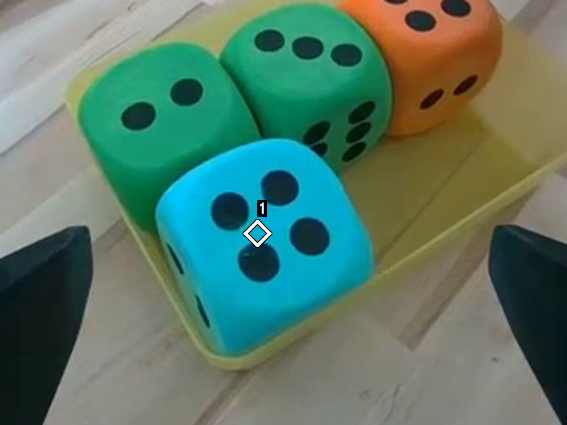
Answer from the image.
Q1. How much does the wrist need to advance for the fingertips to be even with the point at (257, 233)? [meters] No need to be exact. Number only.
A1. 0.11

